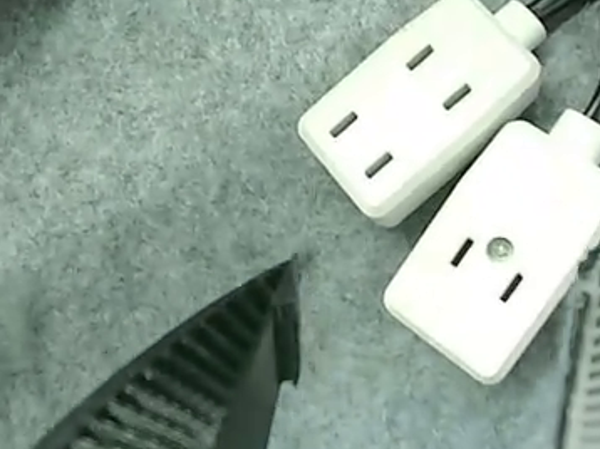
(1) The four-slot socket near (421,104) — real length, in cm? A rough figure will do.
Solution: 6 centimetres
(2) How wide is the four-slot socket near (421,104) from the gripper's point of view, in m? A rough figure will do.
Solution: 0.03 metres
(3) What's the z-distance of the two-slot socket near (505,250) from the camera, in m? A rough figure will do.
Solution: 0.16 metres
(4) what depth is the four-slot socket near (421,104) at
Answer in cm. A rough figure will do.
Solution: 16 centimetres
